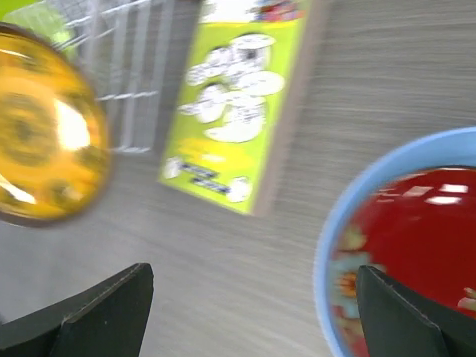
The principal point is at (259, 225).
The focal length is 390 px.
Q: Estimate the camera-relative 3D coordinates of the green illustrated booklet. Units: inches. Axes: x right, y down, z forward.
A: (-0.5, -6.2, 13.8)
